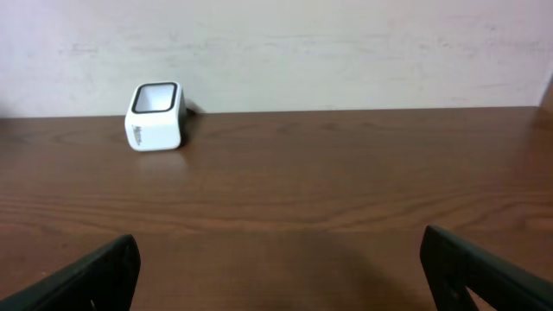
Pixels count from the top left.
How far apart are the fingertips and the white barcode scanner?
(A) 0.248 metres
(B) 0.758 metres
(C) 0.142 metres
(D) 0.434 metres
D
